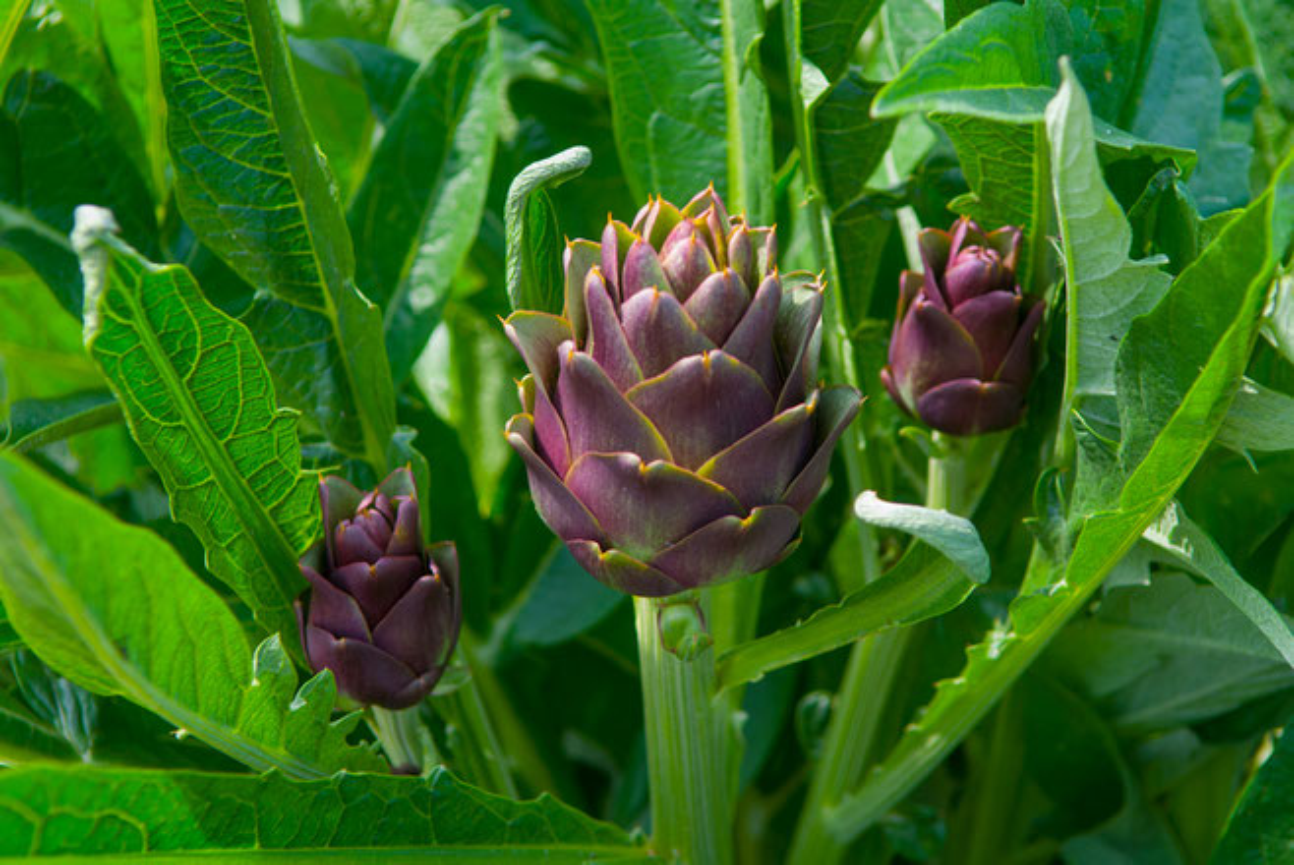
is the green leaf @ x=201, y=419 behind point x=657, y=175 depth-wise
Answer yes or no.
No.
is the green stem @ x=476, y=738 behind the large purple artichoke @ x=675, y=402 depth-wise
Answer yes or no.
Yes.
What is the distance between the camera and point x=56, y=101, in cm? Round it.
I'd say 66 cm.
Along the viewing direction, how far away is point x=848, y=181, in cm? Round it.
I'd estimate 63 cm.
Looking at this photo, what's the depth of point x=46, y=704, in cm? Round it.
Roughly 59 cm from the viewpoint.
